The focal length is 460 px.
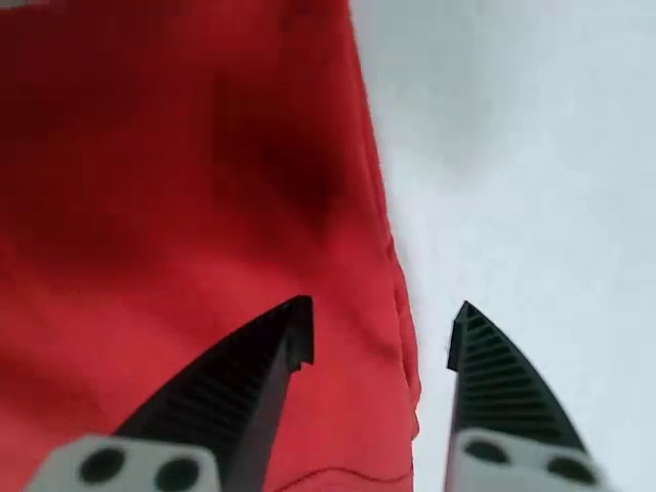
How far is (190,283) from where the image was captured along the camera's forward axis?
157 mm

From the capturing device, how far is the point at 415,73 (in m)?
0.145

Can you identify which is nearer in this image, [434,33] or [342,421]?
[434,33]

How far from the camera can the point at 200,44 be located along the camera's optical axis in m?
0.134

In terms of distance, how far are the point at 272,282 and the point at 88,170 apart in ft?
0.219

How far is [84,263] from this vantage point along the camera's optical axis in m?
0.148

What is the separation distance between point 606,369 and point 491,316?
6.7cm

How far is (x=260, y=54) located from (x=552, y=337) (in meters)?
0.156

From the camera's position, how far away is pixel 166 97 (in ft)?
0.451

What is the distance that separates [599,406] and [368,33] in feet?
0.618

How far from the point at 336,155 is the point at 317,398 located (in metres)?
0.097

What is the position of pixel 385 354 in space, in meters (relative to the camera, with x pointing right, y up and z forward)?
(0.019, -0.042, 0.181)

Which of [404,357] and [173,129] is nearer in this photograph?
[173,129]

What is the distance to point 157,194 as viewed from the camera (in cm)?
14.6

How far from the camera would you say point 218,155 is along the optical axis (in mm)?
146

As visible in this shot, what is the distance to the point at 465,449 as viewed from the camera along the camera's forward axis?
0.075 m

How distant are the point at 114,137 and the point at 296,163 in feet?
0.180

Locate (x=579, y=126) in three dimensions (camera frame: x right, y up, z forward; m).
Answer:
(0.085, 0.042, 0.164)

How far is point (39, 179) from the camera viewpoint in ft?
0.450

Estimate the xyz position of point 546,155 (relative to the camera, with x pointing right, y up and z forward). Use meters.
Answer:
(0.074, 0.032, 0.164)

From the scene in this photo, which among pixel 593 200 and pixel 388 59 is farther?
pixel 593 200
